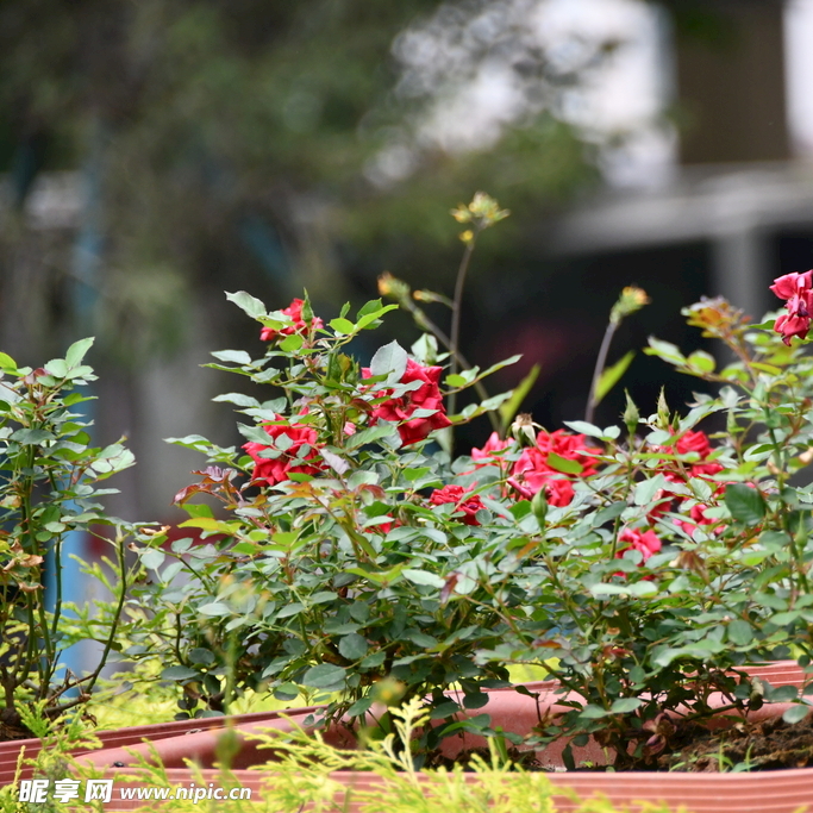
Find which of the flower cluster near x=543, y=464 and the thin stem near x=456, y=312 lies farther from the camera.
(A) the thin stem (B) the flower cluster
(A) the thin stem
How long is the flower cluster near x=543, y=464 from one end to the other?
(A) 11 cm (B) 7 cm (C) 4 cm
(A) 11 cm
